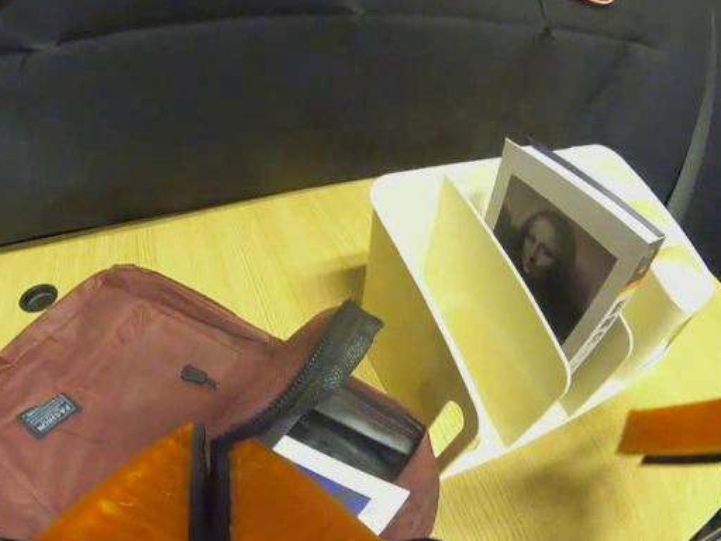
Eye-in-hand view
Estimate how far from the lens the spot at (333,85) is.
53.0 centimetres
Estimate how far from the lens the spot at (497,113) is.
69.1 centimetres
Estimate how far from the lens the spot at (90,306) is.
35.3 centimetres
Estimate how far from the lens the spot at (534,64) is.
63.3 centimetres
Estimate how far from the lens the spot at (307,268) is.
57.5 centimetres
Estimate how far from the lens the spot at (297,505) is.
9.8 centimetres
From the camera's point of view, is the spot at (88,468) more than 20 centimetres away?
yep
Give me the direct distance from the spot at (88,468) to the spot at (497,113).
76.4 centimetres
